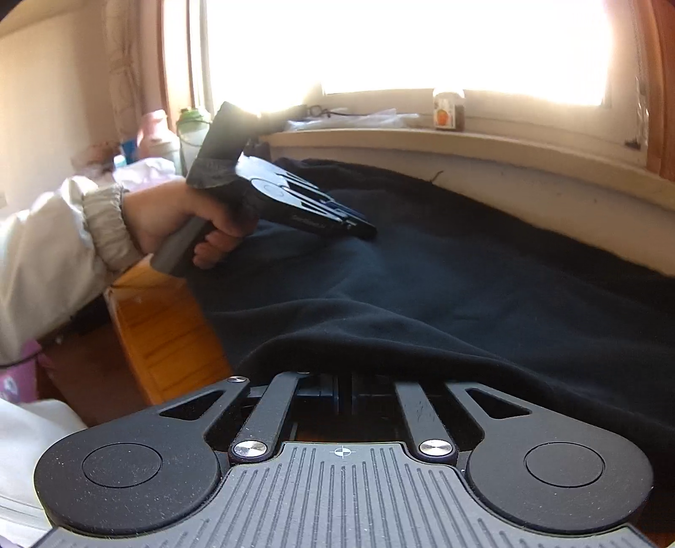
<question>How far is the orange wooden table at pixel <160, 333> from me, looking through this camera? Reply in plain English.</question>
<answer>Depth: 23.7 cm.</answer>
<question>How far is the orange wooden table at pixel <160, 333> located from the point at <141, 252>? Reply in plain English.</question>
<answer>About 8.8 cm apart.</answer>
<question>please estimate depth for the point at <479, 83>
Reply in plain English.</question>
<answer>41.5 cm.</answer>
<question>what is distance of the point at <141, 252> to the camera
Reply in plain English.</question>
<answer>Its depth is about 26.2 cm.</answer>
<question>What's the depth to the point at <535, 188>? Reply in plain English.</question>
<answer>Looks like 34.3 cm.</answer>
